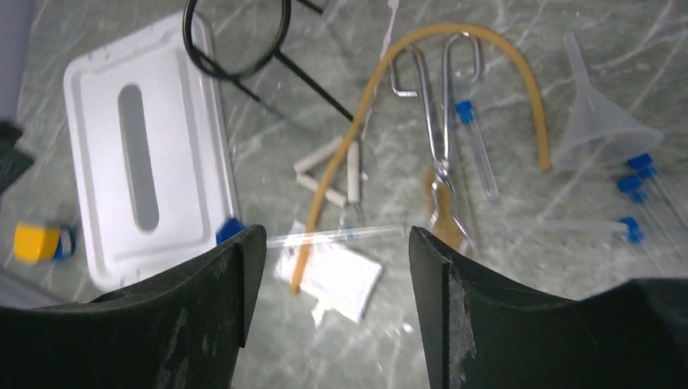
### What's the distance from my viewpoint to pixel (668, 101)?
0.25 m.

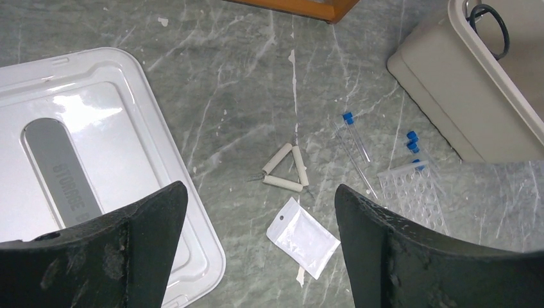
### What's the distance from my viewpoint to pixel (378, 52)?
0.47 m.

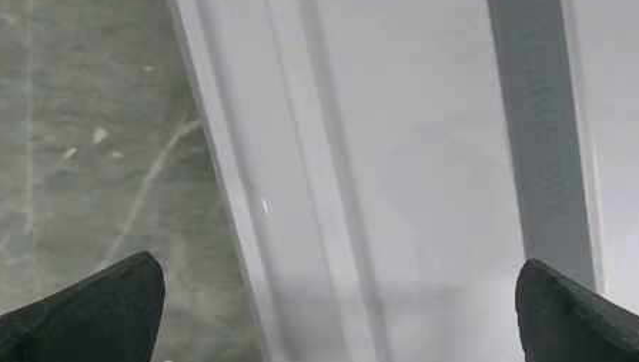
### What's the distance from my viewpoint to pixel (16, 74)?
0.23 m.

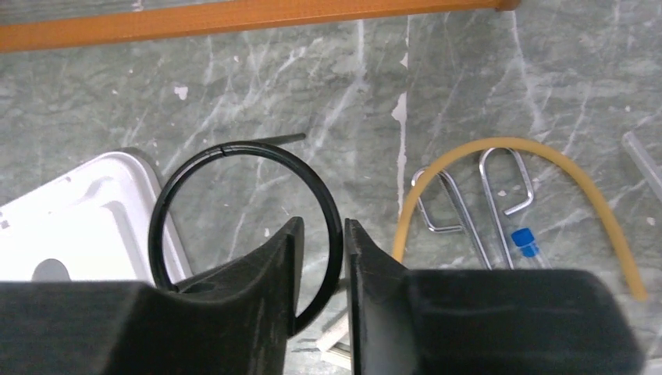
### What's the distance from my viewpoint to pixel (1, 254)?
0.28 m.

